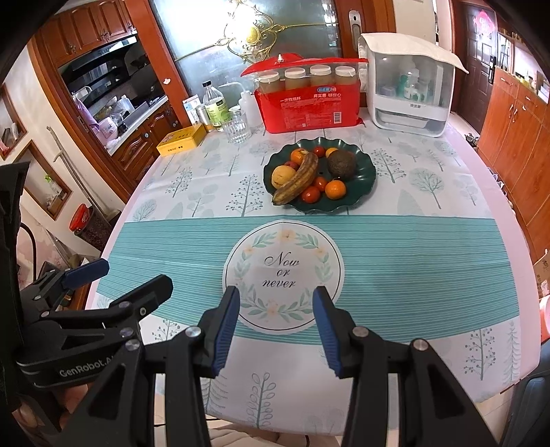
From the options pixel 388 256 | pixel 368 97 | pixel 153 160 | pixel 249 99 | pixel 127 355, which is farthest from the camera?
pixel 153 160

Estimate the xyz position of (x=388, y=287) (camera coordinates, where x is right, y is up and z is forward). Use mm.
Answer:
(174, -80, 285)

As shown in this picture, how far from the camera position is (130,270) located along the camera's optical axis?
412 mm

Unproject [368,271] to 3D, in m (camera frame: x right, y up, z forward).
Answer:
(0.147, -0.056, 0.308)

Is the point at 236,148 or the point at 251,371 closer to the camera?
the point at 251,371

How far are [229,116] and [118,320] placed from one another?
29.08 inches

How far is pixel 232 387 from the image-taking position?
0.815ft

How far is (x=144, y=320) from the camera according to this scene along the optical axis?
1.096ft

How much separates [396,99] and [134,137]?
1.692 metres

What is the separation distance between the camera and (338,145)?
461 mm

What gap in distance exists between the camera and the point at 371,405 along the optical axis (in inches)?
1.68

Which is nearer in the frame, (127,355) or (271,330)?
(127,355)

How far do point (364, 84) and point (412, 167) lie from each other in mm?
327

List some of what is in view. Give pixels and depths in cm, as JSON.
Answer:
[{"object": "red package", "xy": [303, 110], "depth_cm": 50.0}, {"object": "yellow fruit", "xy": [281, 176], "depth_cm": 39.2}, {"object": "avocado", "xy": [341, 164], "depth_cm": 37.3}, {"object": "browned banana", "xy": [297, 179], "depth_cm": 36.7}]

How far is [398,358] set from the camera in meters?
0.064

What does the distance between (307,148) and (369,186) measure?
0.194 m

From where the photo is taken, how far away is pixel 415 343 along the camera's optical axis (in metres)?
0.064

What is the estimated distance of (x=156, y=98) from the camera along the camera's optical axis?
152.5cm
